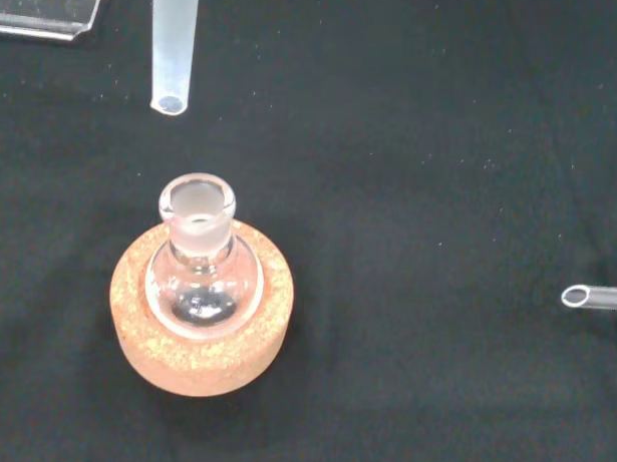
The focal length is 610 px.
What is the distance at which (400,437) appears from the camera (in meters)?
0.266

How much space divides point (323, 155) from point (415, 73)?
101 mm

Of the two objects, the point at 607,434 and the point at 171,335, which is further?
the point at 607,434

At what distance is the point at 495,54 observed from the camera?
429 mm

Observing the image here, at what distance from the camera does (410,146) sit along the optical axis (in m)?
0.369

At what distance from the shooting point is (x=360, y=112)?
381 millimetres

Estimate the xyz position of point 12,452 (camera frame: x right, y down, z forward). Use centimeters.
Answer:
(-11.8, 8.9, 24.6)

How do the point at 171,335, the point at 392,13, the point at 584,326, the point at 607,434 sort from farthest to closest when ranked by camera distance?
the point at 392,13 → the point at 584,326 → the point at 607,434 → the point at 171,335

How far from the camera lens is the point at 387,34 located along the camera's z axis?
16.93 inches

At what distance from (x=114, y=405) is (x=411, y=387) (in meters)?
0.130

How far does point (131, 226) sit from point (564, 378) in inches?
8.80

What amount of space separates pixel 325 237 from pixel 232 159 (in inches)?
2.85

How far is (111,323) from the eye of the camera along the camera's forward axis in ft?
0.926

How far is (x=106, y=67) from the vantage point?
380 millimetres

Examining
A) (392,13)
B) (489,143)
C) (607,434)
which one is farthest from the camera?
(392,13)

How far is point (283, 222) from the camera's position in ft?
1.069

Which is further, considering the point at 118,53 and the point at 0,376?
the point at 118,53

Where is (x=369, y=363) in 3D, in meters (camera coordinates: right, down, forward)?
(0.028, 0.062, 0.284)

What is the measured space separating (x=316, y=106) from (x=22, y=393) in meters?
0.227

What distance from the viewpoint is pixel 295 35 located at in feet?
1.376

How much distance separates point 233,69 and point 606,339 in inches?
10.42

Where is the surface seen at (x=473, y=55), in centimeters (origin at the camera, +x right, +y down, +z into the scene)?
(11.3, -12.1, 42.6)

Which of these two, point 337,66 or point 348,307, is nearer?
point 348,307
